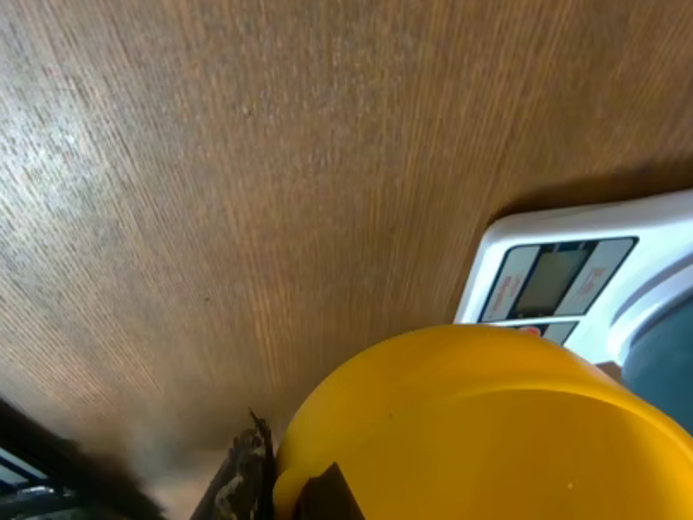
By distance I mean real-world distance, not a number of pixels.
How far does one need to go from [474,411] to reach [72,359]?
9.05 inches

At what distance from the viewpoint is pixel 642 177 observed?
0.823 ft

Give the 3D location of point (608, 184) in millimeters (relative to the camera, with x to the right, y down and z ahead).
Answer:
(110, -32, 248)

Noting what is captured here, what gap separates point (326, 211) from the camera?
0.22 metres

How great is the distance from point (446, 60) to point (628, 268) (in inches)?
5.90

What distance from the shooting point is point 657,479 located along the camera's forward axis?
104 millimetres

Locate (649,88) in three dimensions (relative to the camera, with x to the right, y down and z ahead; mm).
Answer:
(106, -61, 207)

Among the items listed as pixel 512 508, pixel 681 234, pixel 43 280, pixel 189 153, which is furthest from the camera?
pixel 681 234

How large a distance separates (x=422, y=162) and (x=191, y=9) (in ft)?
0.33

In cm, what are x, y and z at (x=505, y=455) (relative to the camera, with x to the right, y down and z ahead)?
(3.0, 3.8, 11.1)

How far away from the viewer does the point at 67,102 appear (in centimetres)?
15.4

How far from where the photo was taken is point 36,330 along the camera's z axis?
24.1 centimetres

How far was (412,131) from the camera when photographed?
0.644ft

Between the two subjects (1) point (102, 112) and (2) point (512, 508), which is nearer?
(2) point (512, 508)

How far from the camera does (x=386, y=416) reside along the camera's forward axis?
0.08 m

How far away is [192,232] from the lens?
212mm

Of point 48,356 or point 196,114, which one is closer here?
point 196,114

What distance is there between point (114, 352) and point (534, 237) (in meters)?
0.20

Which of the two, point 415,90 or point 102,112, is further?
point 415,90

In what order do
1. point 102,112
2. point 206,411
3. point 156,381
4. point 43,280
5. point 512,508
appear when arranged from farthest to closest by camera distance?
1. point 206,411
2. point 156,381
3. point 43,280
4. point 102,112
5. point 512,508

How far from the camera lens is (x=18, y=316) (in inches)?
9.02

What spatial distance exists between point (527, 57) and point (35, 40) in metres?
0.14

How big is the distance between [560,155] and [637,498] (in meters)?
0.15
